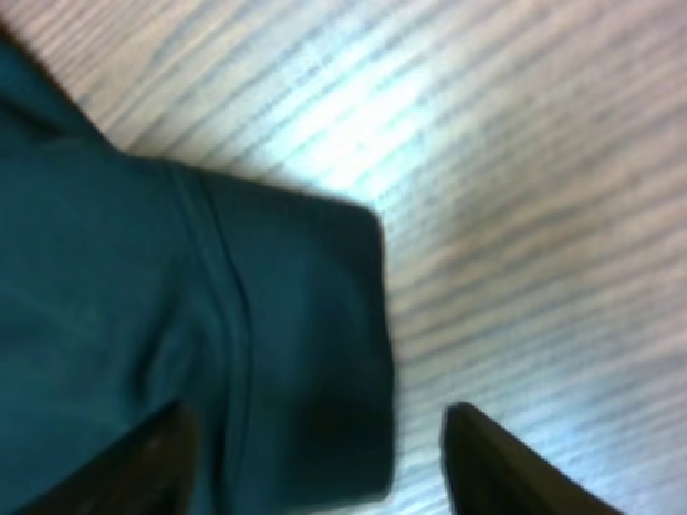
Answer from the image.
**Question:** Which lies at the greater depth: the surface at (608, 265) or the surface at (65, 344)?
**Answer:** The surface at (65, 344), I'd say.

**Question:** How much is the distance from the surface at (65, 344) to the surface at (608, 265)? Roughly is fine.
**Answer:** About 21 cm.

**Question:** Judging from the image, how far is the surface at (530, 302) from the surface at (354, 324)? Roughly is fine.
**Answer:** My estimate is 6 cm.

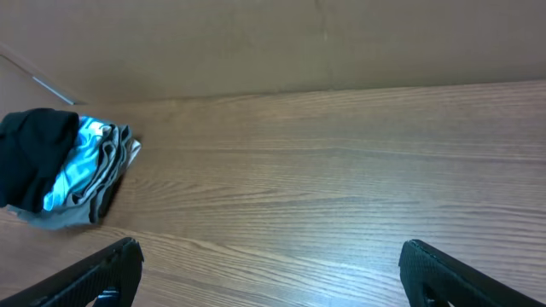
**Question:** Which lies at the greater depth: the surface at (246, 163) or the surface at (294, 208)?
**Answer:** The surface at (246, 163), I'd say.

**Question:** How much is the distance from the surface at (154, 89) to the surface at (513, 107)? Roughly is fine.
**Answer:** About 83 cm.

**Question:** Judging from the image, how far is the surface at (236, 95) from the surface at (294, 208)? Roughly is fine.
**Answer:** My estimate is 36 cm.

